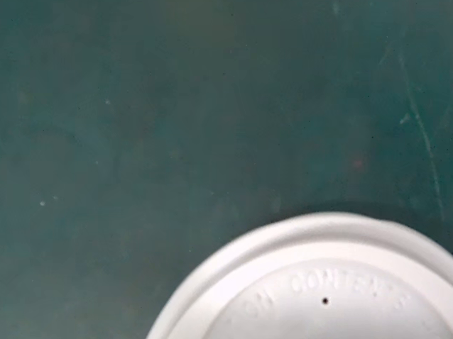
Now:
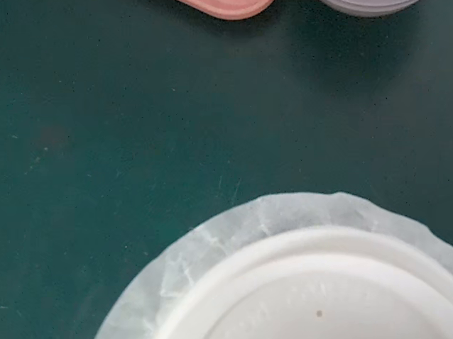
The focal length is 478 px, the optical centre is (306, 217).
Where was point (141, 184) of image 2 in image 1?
out of view
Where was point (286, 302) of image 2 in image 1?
moved
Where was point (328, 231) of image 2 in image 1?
moved
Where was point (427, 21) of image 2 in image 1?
out of view
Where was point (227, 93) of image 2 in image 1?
out of view
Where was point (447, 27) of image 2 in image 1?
out of view
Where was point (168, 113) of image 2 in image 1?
out of view
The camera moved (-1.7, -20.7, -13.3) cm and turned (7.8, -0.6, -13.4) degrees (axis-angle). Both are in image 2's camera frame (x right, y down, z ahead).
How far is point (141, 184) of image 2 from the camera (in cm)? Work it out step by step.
Same point in image 1: out of view, so can't triangulate
Depth ≈ 30.3 cm
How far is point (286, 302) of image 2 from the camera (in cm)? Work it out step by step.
Same point in image 1: it moved, so can't triangulate
Depth ≈ 10.6 cm
